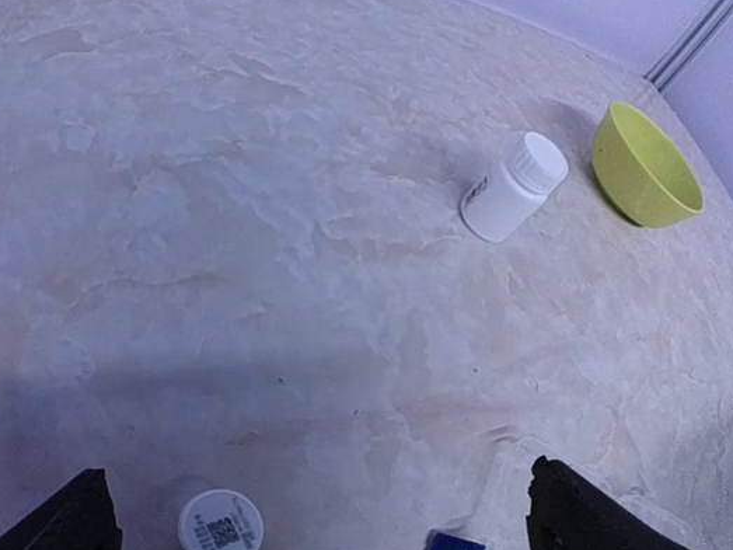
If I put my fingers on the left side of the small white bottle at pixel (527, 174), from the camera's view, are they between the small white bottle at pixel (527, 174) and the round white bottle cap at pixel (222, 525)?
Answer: yes
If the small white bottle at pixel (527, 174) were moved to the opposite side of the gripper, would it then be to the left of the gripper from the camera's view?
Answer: yes
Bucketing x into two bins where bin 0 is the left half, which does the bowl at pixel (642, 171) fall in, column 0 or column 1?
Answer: column 1
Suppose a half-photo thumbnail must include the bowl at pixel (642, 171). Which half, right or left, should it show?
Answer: right
